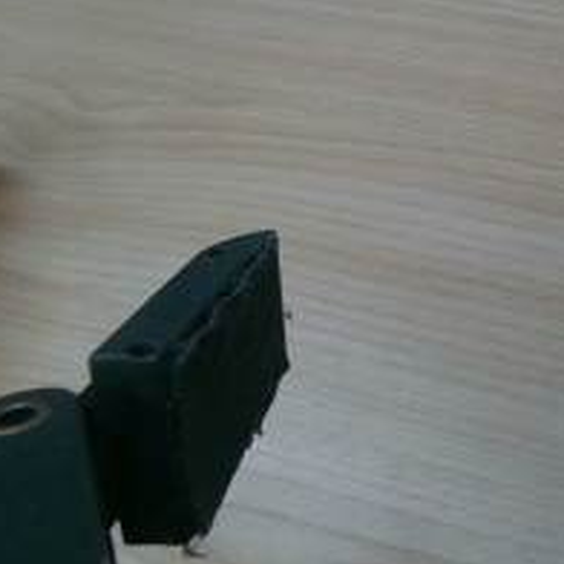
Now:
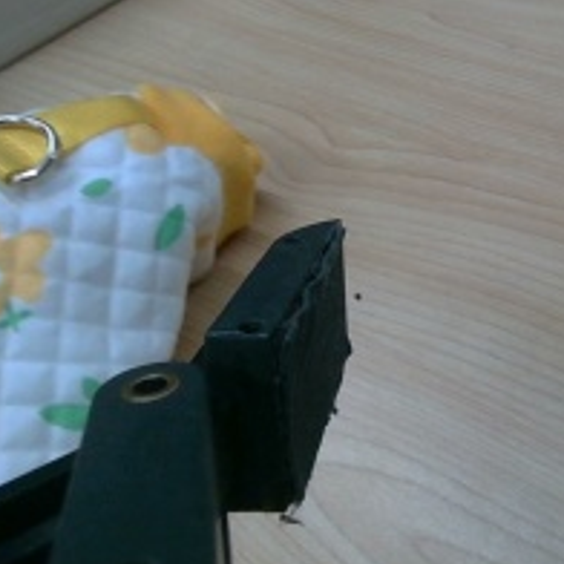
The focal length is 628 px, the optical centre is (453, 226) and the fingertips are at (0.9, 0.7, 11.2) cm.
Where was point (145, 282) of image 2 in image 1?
out of view
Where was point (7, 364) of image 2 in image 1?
out of view
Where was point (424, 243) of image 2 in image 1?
[175, 194]
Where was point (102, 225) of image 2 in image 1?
out of view
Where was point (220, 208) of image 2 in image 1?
out of view
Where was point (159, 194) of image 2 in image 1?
out of view
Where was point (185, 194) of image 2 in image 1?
out of view
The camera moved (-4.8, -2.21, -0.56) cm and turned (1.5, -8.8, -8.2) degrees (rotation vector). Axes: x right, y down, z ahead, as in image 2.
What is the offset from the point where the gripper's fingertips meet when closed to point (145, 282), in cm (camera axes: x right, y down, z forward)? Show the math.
Match in image 1: out of view, so can't triangulate
Estimated depth ≈ 17.4 cm
Right of the camera = (x - centre x) × depth / focal length = (145 - 453) × 17.4 / 628 = -8.5 cm
Down from the camera = (y - centre y) × depth / focal length = (282 - 226) × 17.4 / 628 = 1.6 cm
Offset = (right, down, depth) - fingertips = (-8.5, 1.6, 17.4) - (0.9, 0.7, 11.2) = (-9.4, 0.9, 6.2) cm
If I closed now, would that point be between the fingertips? no
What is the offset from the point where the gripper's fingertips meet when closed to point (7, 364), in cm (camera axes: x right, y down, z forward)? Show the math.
Match in image 1: out of view, so can't triangulate
Estimated depth ≈ 15.3 cm
Right of the camera = (x - centre x) × depth / focal length = (7 - 453) × 15.3 / 628 = -10.9 cm
Down from the camera = (y - centre y) × depth / focal length = (364 - 226) × 15.3 / 628 = 3.4 cm
Offset = (right, down, depth) - fingertips = (-10.9, 3.4, 15.3) - (0.9, 0.7, 11.2) = (-11.8, 2.7, 4.1) cm
If I closed now, would that point be between the fingertips? no
